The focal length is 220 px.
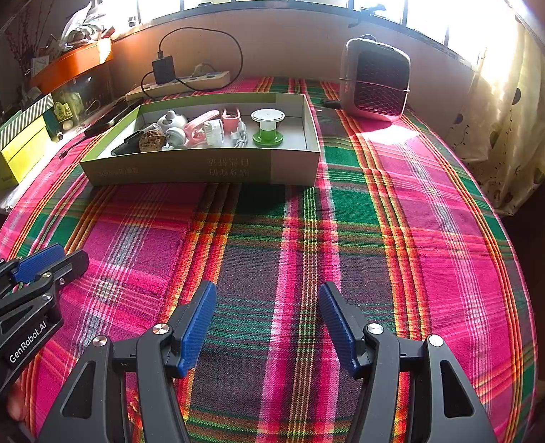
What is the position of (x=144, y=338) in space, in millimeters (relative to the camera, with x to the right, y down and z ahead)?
(-46, 41, 60)

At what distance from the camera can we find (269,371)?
0.307 ft

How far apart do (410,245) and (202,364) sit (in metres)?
0.16

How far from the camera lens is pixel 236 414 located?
7.7 centimetres

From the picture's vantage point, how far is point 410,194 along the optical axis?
18.6 cm

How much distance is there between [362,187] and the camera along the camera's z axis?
0.19m

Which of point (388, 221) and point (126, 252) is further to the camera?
point (388, 221)

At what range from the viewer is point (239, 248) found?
14.3 cm

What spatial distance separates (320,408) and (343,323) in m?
0.05

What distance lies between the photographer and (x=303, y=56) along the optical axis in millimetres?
423

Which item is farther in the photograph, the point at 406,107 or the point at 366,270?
the point at 406,107

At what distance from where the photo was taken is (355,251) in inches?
5.64

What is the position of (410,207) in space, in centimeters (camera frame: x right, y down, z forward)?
(12.8, -1.4, 17.5)

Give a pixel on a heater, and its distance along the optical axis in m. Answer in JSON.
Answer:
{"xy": [374, 82], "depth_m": 0.249}

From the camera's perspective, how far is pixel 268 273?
13.2 cm

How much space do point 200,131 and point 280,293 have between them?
0.639 feet

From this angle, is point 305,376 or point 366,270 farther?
point 366,270
